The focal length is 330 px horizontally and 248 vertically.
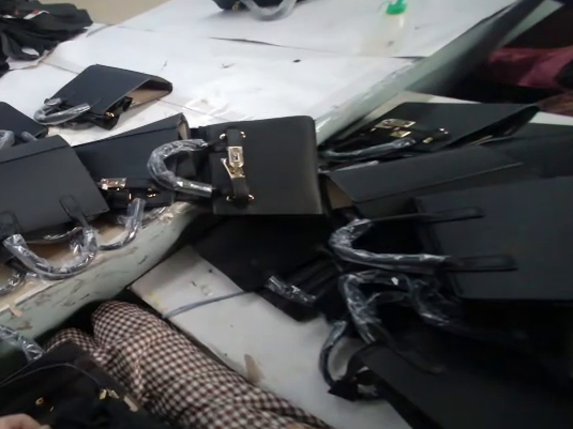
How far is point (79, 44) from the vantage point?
0.881 m

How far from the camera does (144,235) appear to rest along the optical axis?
435 mm

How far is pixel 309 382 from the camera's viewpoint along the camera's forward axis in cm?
47.1

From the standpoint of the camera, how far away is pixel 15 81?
29.05 inches

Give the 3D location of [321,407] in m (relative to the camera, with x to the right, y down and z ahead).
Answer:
(0.039, 0.304, 0.449)

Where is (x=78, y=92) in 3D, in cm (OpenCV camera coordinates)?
(-40.7, -35.5, 62.2)

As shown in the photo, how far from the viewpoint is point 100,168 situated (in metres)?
0.457

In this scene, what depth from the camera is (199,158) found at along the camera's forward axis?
500 millimetres

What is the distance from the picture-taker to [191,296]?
51.3 cm

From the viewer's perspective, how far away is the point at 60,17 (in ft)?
3.114

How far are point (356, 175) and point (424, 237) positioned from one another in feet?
0.432

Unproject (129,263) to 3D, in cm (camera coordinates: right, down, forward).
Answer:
(-21.7, 9.7, 46.2)

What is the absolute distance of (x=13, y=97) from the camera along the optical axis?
644 millimetres

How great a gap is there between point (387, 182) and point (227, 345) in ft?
1.159
